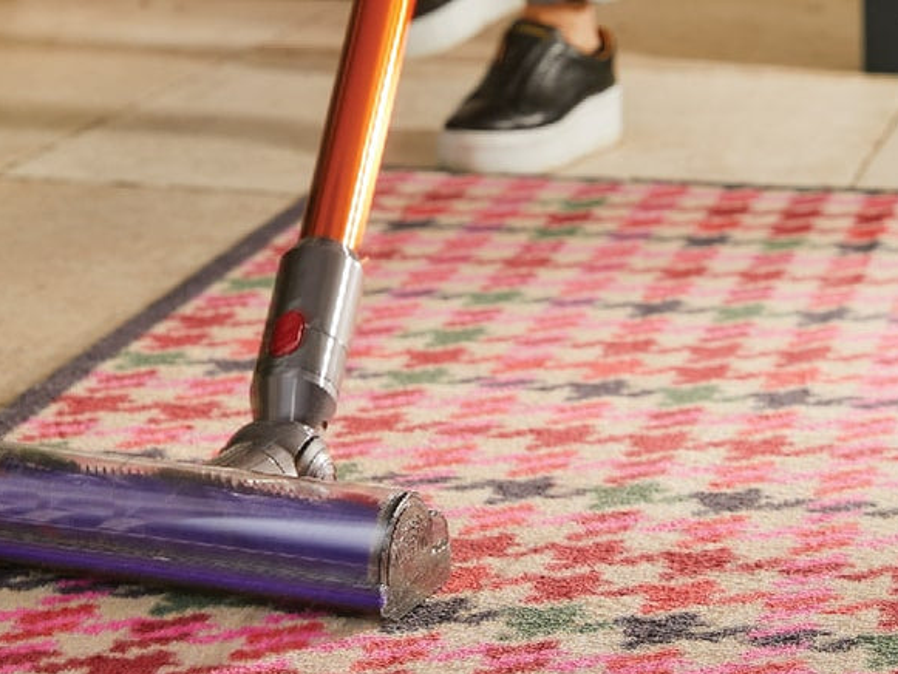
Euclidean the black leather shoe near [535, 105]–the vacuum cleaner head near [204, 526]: 1.0 m
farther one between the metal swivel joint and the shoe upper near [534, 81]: the shoe upper
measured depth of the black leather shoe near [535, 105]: 2.6 m
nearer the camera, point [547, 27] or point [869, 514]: point [869, 514]
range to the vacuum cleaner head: 1.7 m
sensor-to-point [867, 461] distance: 1.9 m
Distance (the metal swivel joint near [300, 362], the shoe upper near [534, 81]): 0.9 m
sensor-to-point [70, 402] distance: 2.0 m
